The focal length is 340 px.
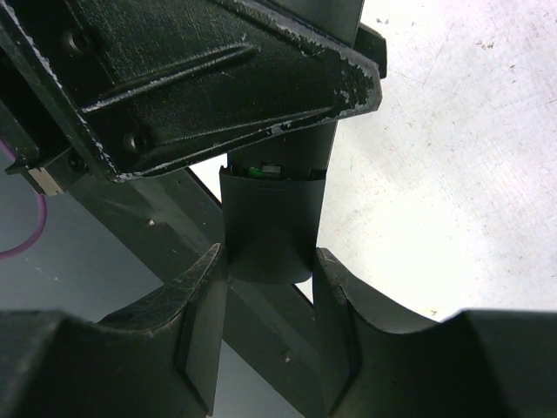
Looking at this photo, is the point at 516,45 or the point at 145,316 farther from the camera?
the point at 516,45

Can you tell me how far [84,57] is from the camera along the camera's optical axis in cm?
9.1

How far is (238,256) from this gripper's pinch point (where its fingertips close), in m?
0.014

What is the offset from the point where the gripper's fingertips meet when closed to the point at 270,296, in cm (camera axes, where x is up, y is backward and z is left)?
(-8.5, -25.3, 0.5)

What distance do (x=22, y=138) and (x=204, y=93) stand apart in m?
0.052

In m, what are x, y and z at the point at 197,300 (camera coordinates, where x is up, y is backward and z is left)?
(-0.023, -0.084, 0.019)

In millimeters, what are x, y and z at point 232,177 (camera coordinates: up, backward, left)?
(11, -126, 16)

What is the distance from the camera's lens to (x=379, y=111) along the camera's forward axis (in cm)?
28.9

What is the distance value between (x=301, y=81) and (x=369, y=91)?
18 mm

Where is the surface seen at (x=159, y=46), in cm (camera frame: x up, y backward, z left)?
(4.3, -9.0, 3.1)

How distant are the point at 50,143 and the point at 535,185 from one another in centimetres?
34.9

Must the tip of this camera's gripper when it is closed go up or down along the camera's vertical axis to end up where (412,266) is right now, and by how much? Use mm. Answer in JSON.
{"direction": "down", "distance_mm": 42}

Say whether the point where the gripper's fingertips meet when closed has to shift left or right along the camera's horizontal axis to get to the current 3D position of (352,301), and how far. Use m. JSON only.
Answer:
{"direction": "right", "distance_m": 0.021}

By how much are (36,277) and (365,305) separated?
1.657ft

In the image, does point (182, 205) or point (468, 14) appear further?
point (182, 205)

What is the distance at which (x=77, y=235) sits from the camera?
41.2 centimetres

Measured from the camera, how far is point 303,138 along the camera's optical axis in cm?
10.9

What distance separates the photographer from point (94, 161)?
0.100 metres

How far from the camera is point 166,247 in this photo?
15.62 inches

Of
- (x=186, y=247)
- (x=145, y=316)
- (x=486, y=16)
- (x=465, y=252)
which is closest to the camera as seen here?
(x=145, y=316)

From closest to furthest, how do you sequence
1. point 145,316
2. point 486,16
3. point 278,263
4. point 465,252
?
point 145,316
point 278,263
point 486,16
point 465,252

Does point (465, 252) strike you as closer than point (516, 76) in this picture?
No

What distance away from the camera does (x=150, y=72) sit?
0.094 meters

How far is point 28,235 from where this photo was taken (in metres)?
0.426

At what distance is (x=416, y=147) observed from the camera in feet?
0.976

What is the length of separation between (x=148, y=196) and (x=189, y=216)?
0.160ft

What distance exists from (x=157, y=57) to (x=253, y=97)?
28mm
